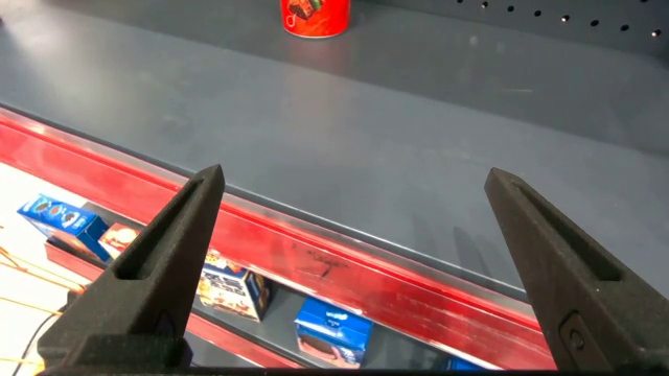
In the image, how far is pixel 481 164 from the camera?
200mm

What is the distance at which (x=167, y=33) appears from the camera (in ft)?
0.941

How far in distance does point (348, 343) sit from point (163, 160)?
29.2 centimetres

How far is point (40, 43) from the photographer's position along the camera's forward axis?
0.892 ft

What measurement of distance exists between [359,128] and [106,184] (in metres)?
0.158

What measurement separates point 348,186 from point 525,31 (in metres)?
0.251

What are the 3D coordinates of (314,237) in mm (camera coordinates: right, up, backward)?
(-9, -26, -170)

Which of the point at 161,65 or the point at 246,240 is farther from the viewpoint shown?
the point at 161,65

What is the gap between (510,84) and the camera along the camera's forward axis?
0.248 metres

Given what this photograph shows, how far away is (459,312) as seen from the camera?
0.158 metres

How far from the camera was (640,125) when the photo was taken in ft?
0.724

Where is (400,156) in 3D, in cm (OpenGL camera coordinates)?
(4.1, 1.8, -20.4)

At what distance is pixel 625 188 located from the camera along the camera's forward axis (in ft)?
0.619

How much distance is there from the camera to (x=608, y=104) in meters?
0.233

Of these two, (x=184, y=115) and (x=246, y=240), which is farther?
(x=184, y=115)

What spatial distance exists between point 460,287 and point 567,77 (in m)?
0.198

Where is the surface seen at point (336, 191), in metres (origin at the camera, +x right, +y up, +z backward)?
(0.002, -0.003, -0.187)

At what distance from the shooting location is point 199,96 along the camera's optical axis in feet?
0.779

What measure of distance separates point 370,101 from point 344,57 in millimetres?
58

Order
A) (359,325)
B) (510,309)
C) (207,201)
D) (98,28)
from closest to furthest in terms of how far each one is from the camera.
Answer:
(207,201) → (510,309) → (98,28) → (359,325)

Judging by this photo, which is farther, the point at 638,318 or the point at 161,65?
the point at 161,65

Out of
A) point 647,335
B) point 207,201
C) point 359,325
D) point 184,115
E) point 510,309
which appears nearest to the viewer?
point 647,335

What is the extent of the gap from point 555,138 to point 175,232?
0.223 m
